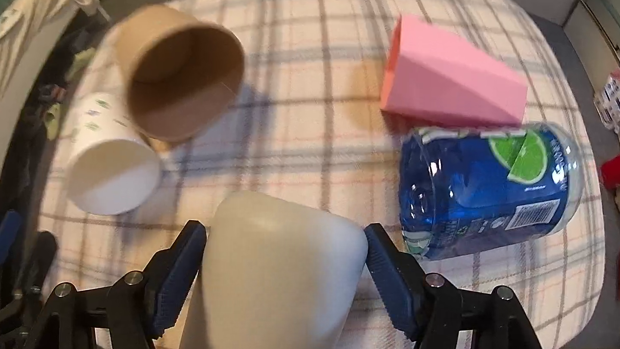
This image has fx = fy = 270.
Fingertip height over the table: 30 millimeters
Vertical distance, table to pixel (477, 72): 53 millimeters
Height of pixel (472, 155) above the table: 63 millimeters
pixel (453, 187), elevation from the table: 63 millimeters
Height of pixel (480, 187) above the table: 63 millimeters
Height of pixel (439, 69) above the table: 55 millimeters
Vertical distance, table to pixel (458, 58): 56 millimeters
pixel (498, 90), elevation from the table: 49 millimeters
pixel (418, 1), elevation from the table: 0 millimeters
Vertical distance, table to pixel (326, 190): 0 millimeters
